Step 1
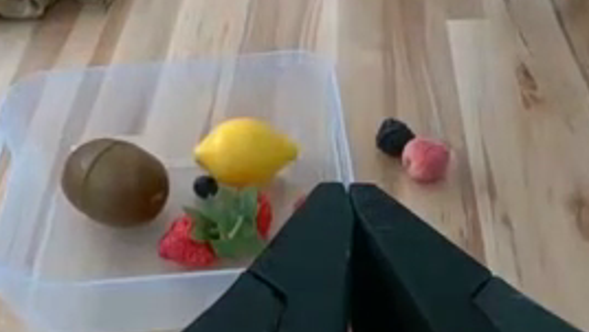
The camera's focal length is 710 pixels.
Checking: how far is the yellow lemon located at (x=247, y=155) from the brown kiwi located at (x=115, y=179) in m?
0.079 m

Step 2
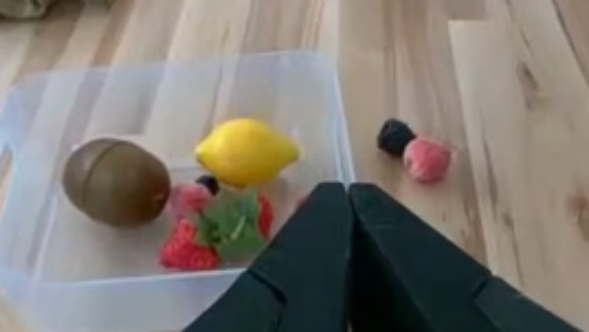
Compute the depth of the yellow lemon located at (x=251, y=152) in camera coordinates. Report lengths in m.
0.430 m

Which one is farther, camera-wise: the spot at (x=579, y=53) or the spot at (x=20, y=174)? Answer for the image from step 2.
the spot at (x=579, y=53)

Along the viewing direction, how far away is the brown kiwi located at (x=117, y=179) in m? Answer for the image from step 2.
0.423 m

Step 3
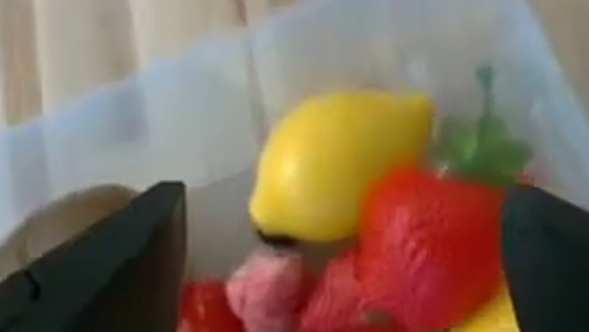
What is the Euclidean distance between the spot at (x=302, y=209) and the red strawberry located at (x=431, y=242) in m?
0.038 m

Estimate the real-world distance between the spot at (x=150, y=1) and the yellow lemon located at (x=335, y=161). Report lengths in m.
0.108 m

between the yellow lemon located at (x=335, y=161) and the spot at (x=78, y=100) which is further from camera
the spot at (x=78, y=100)

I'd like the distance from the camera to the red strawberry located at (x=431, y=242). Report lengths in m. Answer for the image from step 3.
0.187 m

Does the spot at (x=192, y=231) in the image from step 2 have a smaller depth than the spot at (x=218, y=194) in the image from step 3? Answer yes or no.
no

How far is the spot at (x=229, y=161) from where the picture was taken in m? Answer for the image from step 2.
0.430 m

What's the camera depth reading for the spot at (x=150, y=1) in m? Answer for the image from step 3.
0.263 m

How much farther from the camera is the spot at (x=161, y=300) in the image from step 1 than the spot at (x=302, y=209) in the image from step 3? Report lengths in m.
0.163 m

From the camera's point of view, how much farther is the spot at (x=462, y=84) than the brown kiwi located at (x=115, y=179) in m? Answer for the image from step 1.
0.116 m

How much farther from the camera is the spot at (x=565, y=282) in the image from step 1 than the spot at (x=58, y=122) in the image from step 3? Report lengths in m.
0.135 m

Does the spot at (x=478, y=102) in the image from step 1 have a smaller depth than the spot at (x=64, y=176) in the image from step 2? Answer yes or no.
no

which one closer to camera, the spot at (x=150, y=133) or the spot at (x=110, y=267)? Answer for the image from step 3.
the spot at (x=110, y=267)

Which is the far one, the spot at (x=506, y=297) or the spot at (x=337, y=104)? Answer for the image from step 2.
the spot at (x=337, y=104)

